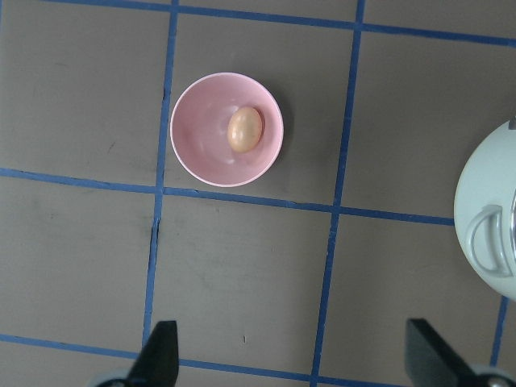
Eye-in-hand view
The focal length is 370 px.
Moving straight along its axis, the tool tip reaches the level of the egg after 30.6 centimeters.
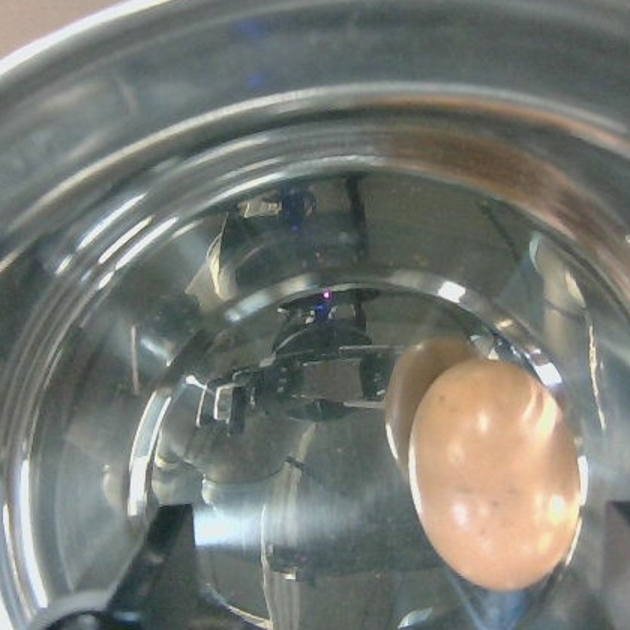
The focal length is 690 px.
Moving straight along its axis, the tool tip reaches the level of the egg at (492,453) after 0.7 centimeters.
